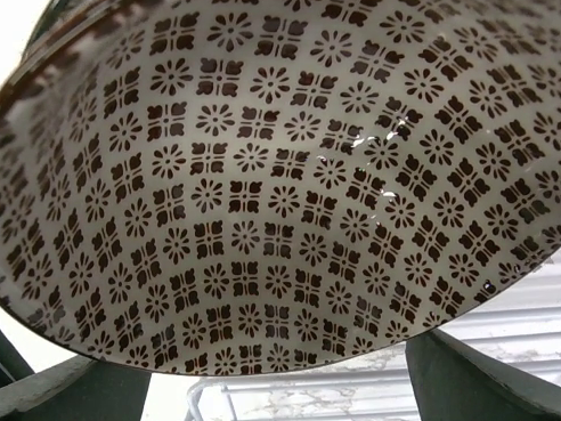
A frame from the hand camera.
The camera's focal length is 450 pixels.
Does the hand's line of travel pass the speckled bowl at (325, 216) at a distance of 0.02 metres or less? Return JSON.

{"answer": false}

